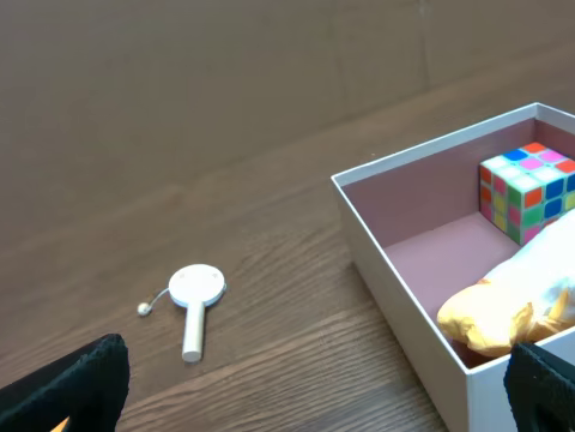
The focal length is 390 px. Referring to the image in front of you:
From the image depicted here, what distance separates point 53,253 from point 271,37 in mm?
410

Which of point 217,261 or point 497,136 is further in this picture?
point 217,261

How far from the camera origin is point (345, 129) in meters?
0.59

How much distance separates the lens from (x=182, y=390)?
29.6 centimetres

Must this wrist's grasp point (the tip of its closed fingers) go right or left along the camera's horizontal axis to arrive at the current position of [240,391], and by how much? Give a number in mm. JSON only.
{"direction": "left", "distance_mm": 40}

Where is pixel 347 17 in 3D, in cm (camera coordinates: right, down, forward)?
(8.5, -27.8, 53.9)

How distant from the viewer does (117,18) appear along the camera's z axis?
48.8 centimetres

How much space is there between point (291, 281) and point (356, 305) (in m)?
0.07

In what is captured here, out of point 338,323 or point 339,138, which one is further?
point 339,138

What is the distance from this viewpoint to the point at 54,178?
56.6 cm

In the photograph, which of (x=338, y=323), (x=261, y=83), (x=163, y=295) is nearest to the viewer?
(x=338, y=323)

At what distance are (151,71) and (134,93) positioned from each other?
37 mm

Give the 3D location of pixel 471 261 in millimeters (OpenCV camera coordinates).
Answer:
(151, 37, 308)

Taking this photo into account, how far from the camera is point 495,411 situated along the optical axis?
162 millimetres

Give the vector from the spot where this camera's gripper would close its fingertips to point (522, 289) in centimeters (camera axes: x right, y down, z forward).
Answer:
(13.0, 0.9, 11.9)

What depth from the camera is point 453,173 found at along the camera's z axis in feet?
1.06

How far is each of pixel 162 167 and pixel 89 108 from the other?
0.390 feet

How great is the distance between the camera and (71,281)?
46.8cm

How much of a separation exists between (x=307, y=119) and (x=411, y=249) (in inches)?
12.77

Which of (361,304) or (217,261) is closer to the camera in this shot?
(361,304)

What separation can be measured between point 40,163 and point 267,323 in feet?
1.39

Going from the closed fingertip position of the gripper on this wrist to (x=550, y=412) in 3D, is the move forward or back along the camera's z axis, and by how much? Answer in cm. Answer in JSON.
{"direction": "back", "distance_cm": 2.0}

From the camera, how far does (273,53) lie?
54.3 centimetres

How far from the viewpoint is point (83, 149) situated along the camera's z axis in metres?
0.56

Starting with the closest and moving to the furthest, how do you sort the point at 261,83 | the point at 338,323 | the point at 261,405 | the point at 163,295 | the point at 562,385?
the point at 562,385 → the point at 261,405 → the point at 338,323 → the point at 163,295 → the point at 261,83

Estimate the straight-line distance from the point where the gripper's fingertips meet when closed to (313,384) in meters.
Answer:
0.19

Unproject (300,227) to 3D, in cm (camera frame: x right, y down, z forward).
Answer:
(1.4, 1.2, 41.9)
